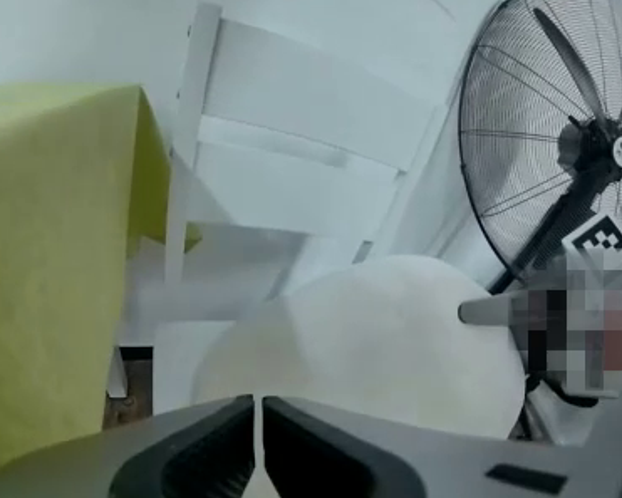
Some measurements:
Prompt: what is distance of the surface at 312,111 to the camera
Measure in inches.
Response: approx. 11.4 inches

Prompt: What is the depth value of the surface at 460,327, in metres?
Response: approx. 0.265 metres

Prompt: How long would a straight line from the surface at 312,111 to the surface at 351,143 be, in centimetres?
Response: approx. 7.2 centimetres

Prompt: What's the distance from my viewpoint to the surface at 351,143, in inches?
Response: approx. 13.2 inches

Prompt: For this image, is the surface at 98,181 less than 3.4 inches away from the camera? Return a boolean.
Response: false

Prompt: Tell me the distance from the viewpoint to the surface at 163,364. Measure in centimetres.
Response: approx. 30.9 centimetres

